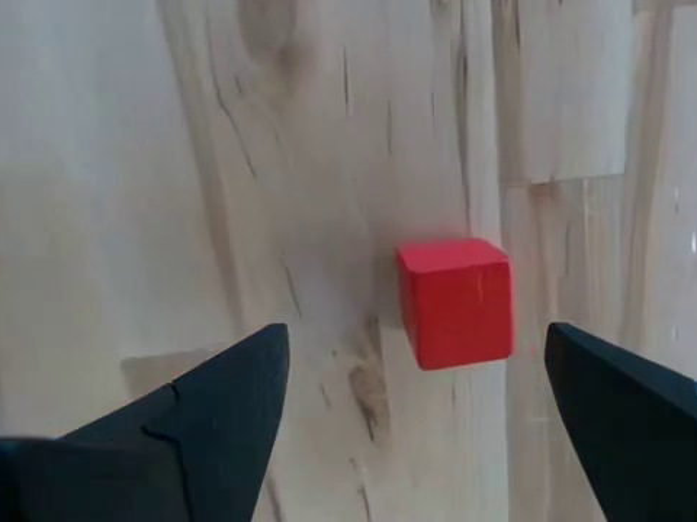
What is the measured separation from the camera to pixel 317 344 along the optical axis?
163 mm

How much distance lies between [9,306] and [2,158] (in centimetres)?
4.6

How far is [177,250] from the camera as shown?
15.2 centimetres

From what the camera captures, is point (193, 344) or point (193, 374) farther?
point (193, 344)

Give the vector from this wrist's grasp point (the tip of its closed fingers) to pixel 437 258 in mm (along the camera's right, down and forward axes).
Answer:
(10, -20, 31)

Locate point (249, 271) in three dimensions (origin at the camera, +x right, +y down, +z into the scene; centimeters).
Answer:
(-3.2, 0.4, 15.5)

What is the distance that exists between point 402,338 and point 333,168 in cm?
6.3

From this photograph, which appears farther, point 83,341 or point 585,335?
point 83,341

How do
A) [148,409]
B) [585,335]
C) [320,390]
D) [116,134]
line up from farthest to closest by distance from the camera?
[320,390] > [116,134] > [585,335] > [148,409]

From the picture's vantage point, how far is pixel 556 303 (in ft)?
0.538

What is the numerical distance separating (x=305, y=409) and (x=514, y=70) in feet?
0.440

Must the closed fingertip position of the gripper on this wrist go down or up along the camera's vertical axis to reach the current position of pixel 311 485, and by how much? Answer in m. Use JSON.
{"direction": "down", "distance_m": 0.066}

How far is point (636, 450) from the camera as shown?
7.2 cm

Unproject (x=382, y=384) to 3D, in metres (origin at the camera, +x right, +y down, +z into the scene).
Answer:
(0.013, 0.045, 0.169)

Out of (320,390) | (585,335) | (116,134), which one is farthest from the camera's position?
(320,390)

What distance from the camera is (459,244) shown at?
15.0 centimetres

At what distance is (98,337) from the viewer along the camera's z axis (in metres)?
0.159

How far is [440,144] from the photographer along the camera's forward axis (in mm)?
148

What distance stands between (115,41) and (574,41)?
0.447ft

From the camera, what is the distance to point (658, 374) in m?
0.075

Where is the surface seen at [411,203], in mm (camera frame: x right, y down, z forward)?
(21, -19, 152)

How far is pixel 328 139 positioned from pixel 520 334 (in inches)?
3.77

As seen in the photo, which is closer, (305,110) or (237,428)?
(237,428)

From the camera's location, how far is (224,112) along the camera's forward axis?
14.2 centimetres

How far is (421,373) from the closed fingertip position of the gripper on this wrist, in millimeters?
64

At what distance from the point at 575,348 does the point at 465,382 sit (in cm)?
8.6

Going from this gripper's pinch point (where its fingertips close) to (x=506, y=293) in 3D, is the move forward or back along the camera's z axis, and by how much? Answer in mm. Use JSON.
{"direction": "forward", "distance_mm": 23}
